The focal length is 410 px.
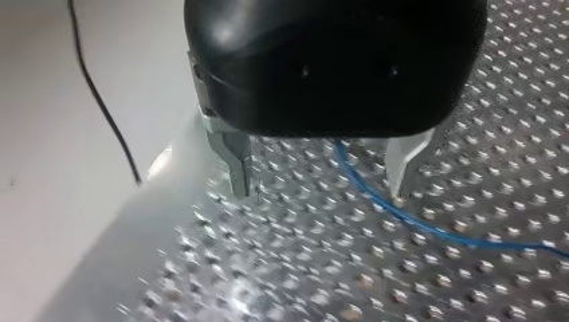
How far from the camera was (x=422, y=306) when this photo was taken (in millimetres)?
237

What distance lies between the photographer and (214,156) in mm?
311

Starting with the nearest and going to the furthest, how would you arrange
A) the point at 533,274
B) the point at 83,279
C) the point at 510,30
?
the point at 533,274 → the point at 83,279 → the point at 510,30

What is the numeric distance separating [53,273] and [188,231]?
96 millimetres

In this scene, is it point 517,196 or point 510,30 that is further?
point 510,30

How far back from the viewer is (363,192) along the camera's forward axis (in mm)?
281

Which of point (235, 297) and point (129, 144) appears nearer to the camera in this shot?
point (235, 297)

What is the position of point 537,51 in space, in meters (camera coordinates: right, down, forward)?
(0.205, -0.101, 0.338)

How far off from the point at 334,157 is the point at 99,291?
0.595 feet

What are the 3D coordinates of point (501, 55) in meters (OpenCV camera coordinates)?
(0.177, -0.098, 0.341)

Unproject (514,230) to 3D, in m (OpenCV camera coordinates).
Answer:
(0.141, 0.035, 0.256)

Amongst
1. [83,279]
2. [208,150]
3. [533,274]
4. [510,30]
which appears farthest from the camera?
[510,30]

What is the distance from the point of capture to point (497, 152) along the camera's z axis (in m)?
0.288

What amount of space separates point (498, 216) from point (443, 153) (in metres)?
0.057

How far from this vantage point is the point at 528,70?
32.8 centimetres

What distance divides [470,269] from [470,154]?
0.085 m

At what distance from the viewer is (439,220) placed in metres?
0.264

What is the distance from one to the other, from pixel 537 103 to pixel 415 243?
0.153m

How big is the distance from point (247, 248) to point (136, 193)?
9.7cm

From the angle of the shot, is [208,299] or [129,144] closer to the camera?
[208,299]

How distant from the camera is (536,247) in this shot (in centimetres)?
24.8

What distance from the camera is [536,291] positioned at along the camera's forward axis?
0.769 ft

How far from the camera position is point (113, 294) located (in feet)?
0.850
